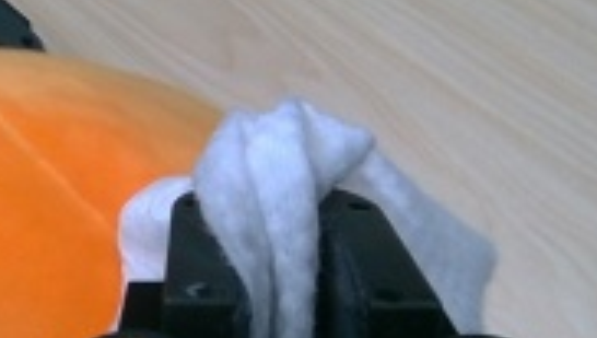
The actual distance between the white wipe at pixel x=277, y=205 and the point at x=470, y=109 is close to 200 millimeters.
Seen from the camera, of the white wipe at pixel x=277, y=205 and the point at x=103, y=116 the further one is the point at x=103, y=116.
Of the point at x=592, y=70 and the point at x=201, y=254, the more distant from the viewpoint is the point at x=592, y=70.
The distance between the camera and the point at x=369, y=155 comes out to 114 millimeters.
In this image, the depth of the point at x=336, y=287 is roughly 82 millimeters.
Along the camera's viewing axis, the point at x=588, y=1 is 310 millimeters out.
